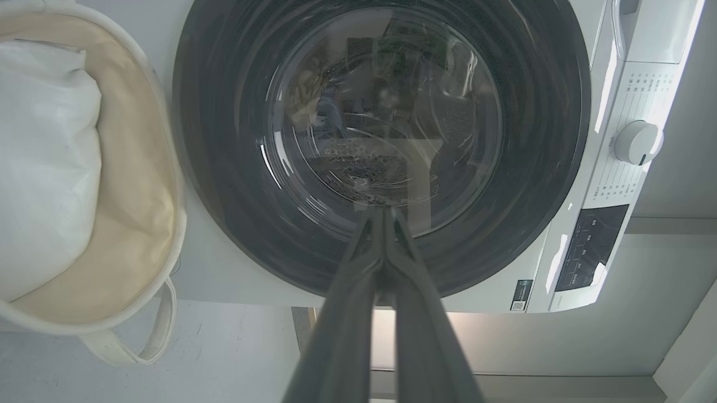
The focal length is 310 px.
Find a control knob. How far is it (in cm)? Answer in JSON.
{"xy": [637, 142], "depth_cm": 40.9}
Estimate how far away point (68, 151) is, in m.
0.362
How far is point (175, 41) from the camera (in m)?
0.359
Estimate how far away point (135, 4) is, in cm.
34.2
